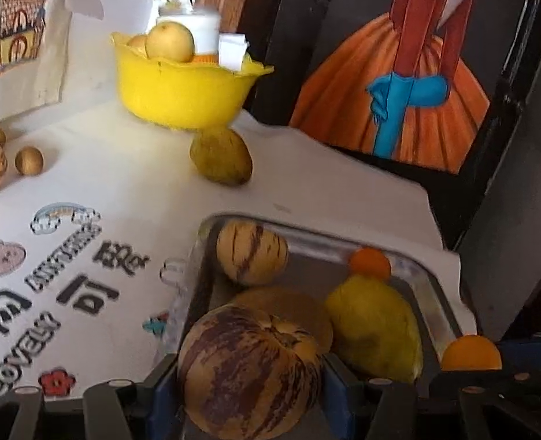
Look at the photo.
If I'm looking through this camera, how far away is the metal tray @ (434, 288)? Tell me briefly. Looks like 327 mm.
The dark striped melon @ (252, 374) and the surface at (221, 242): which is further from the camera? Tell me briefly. Looks like the surface at (221, 242).
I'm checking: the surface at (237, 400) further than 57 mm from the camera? Yes.
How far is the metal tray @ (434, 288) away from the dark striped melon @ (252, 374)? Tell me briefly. Looks like 252 mm.
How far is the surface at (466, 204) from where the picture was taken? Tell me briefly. 1291 mm or so.
